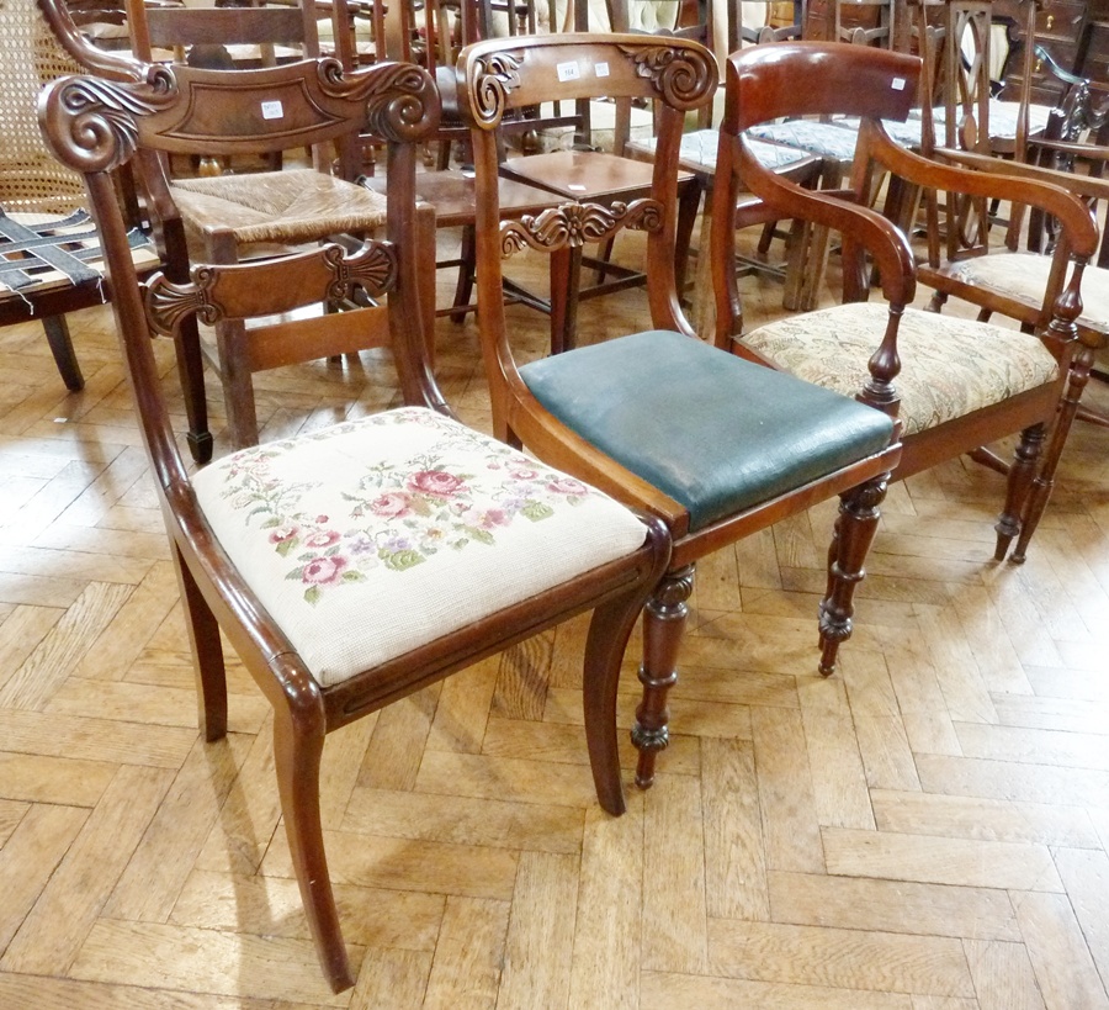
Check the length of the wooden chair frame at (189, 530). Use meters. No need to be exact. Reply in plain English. The true length of the wooden chair frame at (189, 530), not its pixel size, is 1.0 metres.
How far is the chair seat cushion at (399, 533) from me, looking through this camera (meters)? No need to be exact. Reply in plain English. Relative to the camera, the chair seat cushion at (399, 533) sits at a depth of 1.4 metres.
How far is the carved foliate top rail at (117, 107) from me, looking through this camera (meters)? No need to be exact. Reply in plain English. In camera coordinates, the carved foliate top rail at (117, 107) has a depth of 1.4 metres.
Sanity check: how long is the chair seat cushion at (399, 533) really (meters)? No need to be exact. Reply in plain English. Judging from the image, the chair seat cushion at (399, 533) is about 0.4 metres long.
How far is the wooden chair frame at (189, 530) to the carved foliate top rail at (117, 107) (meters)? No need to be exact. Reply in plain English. In the real scene, the wooden chair frame at (189, 530) and the carved foliate top rail at (117, 107) are separated by 0.4 metres, point to point.
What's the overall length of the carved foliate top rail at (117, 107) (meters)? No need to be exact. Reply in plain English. In the real world, the longest dimension of the carved foliate top rail at (117, 107) is about 0.4 metres.
